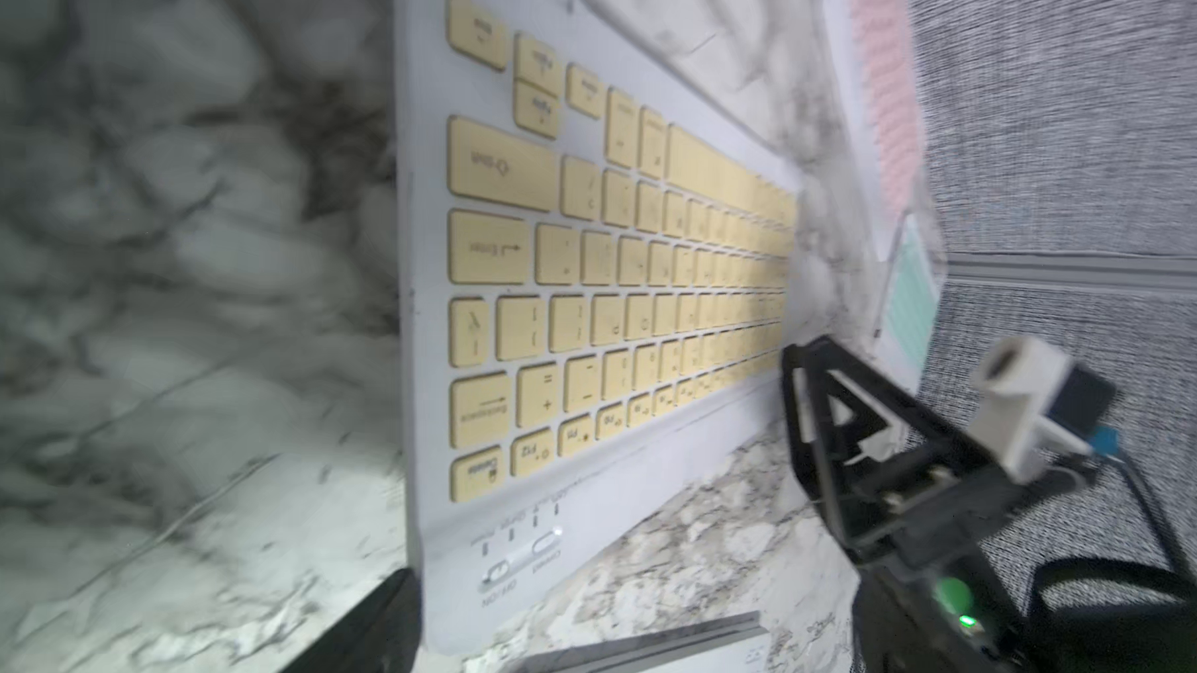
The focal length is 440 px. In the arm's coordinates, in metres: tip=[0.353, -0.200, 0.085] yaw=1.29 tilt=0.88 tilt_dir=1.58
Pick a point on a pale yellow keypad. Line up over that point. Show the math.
Pale yellow keypad: pixel (480, 395)
Spot straight below the gripper: (491, 490)
Error right in the image ≈ 0.000 m
Error up in the image ≈ 0.027 m
Image right, in the arm's axes = (cos(yaw), sin(yaw)) = (cos(1.29), sin(1.29)) = (0.277, 0.961)
Image up, in the arm's axes = (-sin(yaw), cos(yaw)) = (-0.961, 0.277)
Move = error right × image right + error up × image up = 0.000 × (0.277, 0.961) + 0.027 × (-0.961, 0.277) = (-0.026, 0.007) m
New position = tip + move = (0.353, -0.200) + (-0.026, 0.007) = (0.327, -0.193) m
Distance to move = √((-0.026)² + 0.007²) = 0.027 m
Lined up before the move (within 0.02 m)? 0.027 ≥ 0.02, so no
